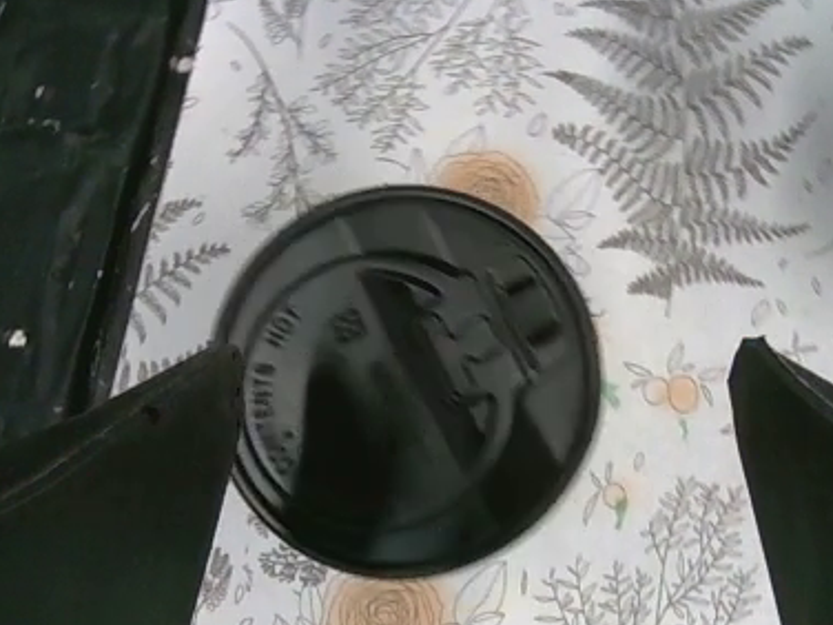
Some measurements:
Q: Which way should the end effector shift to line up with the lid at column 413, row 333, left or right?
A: left
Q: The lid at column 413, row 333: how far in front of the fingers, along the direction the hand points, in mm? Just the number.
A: 29
